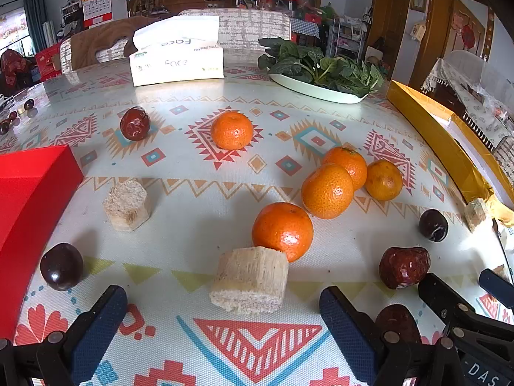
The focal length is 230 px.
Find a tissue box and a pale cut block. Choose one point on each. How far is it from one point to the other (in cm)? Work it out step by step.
Tissue box: pixel (186, 58), depth: about 26.4 cm
Pale cut block: pixel (250, 281), depth: about 9.0 cm
Gap across the image: about 26.5 cm
Depth gap = 26.4 - 9.0 = 17.4 cm
Distance = sqrt(gap across the image^2 + depth gap^2) = sqrt(26.5^2 + 17.4^2) = 31.7 cm
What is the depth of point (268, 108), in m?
0.24
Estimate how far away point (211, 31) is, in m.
0.26
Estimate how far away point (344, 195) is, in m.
0.12
